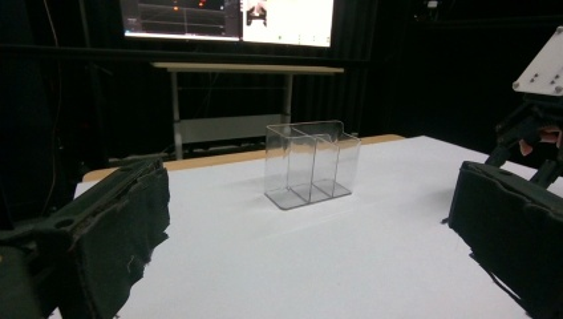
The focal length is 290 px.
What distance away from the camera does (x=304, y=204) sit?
0.396 meters

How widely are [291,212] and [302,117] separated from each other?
7.112ft

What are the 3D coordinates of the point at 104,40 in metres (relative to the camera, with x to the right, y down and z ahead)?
(-1.054, -0.711, 1.707)

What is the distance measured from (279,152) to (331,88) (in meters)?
2.282

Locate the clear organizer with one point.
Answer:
(310, 162)

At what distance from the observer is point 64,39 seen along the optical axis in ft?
4.895

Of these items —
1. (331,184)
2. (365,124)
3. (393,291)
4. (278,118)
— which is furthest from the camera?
(278,118)

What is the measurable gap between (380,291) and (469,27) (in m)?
1.390

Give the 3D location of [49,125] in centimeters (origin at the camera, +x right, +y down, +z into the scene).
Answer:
(-96.8, -14.1, 119.7)

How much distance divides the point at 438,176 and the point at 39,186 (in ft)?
4.907

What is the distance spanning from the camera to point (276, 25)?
168.0cm

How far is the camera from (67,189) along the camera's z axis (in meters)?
1.334

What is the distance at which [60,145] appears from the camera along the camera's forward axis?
150.0cm

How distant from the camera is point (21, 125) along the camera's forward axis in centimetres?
112.9

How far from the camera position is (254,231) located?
0.331m

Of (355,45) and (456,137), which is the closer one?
(456,137)

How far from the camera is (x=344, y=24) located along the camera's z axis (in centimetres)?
230.1

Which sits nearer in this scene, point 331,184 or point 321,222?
point 321,222
